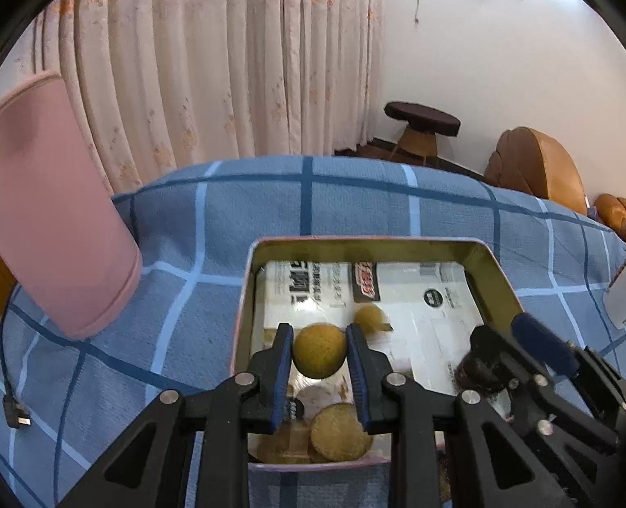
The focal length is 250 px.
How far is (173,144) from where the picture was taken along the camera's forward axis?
2.579ft

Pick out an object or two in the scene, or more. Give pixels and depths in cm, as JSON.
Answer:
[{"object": "tin", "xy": [368, 242], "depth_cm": 19.0}]

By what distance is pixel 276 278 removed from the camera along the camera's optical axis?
0.202 metres

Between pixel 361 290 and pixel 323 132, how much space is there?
1.664 meters

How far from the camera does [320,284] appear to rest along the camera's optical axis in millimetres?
204

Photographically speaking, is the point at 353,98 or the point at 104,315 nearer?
the point at 104,315

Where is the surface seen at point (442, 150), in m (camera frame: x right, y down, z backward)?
(1.250, -1.022, -2.079)

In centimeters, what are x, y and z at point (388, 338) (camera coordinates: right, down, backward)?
(5.7, 6.3, -17.5)

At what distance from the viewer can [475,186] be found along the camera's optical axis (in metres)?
0.235

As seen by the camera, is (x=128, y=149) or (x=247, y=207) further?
(x=128, y=149)

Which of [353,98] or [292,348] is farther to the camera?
[353,98]

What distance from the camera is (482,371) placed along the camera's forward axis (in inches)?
5.02

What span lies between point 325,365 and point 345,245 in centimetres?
10.7

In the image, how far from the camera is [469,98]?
1.604m

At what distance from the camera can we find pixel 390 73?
1809 mm

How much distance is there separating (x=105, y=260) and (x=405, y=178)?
294mm

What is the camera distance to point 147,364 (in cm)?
15.0

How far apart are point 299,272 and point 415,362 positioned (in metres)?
0.116
